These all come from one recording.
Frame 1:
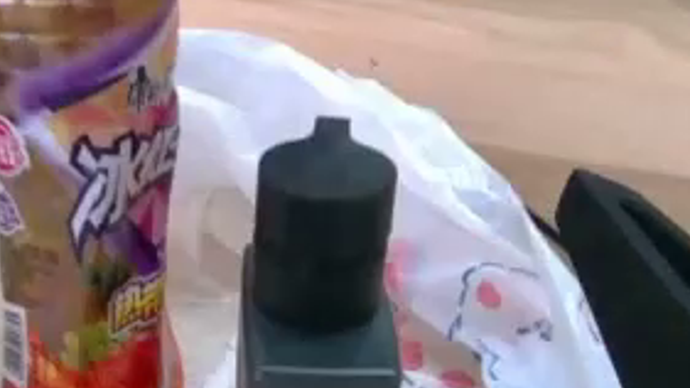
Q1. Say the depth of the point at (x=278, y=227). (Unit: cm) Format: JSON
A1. {"result_cm": 18.5}

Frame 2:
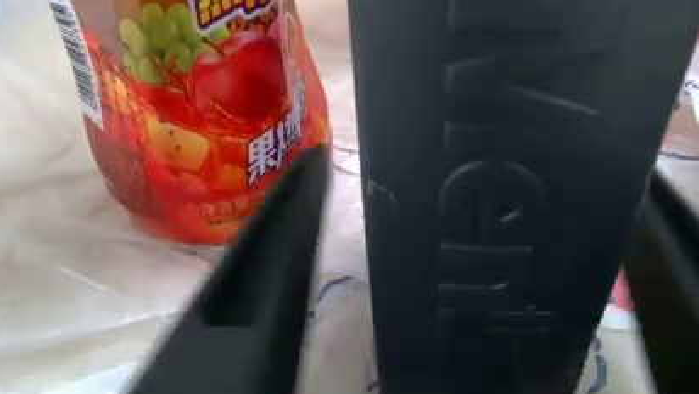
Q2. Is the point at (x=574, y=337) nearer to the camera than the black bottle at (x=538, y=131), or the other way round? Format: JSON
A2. {"result": "black bottle at (x=538, y=131)"}

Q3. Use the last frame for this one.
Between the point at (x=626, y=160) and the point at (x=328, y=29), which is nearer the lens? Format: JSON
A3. {"result": "point at (x=626, y=160)"}

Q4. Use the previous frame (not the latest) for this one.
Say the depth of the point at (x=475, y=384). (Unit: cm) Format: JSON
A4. {"result_cm": 32.6}

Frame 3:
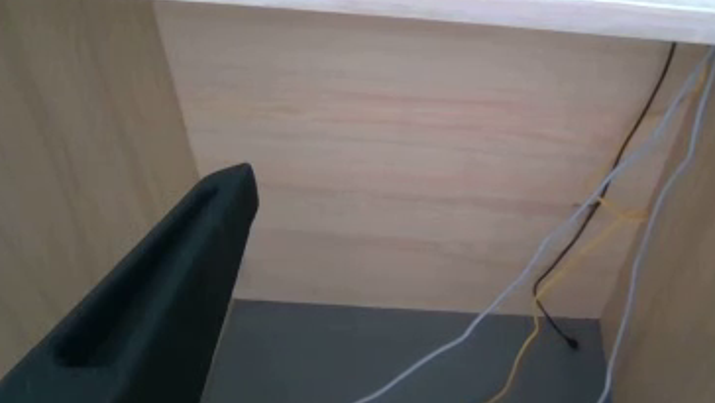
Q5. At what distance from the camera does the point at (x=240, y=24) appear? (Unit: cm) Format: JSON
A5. {"result_cm": 89.5}

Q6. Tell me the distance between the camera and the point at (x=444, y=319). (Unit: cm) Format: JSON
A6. {"result_cm": 126.8}

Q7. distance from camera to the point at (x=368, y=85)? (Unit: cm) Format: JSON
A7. {"result_cm": 93.3}

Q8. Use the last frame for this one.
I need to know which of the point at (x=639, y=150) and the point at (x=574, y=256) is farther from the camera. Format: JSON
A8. {"result": "point at (x=574, y=256)"}

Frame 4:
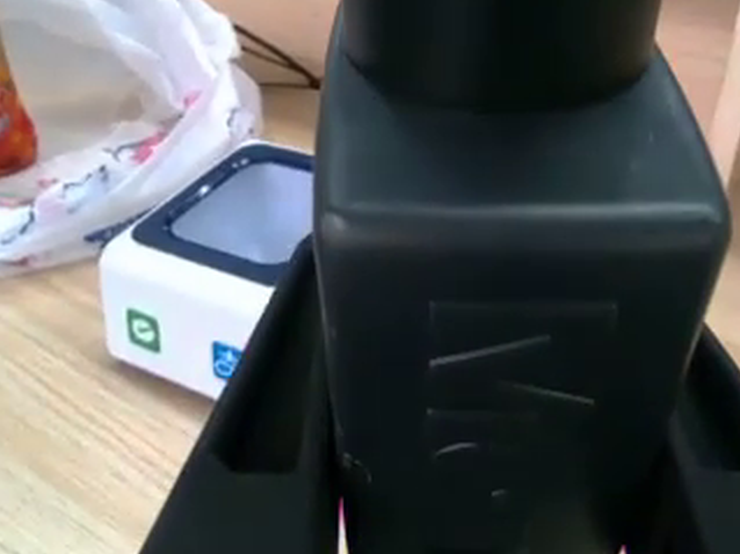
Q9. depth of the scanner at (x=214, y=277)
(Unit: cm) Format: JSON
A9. {"result_cm": 30.5}

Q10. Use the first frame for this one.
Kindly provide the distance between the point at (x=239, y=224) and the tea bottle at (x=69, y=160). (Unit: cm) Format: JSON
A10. {"result_cm": 17.4}

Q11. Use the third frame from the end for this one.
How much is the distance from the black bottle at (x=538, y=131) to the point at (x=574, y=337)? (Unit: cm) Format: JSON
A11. {"result_cm": 3.8}

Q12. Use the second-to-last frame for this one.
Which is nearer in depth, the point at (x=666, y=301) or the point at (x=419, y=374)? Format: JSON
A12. {"result": "point at (x=666, y=301)"}

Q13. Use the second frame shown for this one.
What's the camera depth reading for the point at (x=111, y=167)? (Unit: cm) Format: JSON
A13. {"result_cm": 15.3}

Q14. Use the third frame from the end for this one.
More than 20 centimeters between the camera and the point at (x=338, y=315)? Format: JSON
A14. {"result": false}

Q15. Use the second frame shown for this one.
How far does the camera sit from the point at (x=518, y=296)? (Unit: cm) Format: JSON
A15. {"result_cm": 7.4}

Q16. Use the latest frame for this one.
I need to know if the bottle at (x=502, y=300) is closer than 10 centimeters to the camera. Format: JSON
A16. {"result": true}

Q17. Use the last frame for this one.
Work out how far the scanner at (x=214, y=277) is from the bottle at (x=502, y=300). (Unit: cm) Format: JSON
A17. {"result_cm": 25.3}

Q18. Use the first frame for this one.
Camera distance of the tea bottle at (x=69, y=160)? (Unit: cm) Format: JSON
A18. {"result_cm": 20.8}

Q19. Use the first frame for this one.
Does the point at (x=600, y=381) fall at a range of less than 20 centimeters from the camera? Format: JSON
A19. {"result": false}

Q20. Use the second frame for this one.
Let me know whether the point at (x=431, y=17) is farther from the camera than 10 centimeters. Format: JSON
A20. {"result": false}

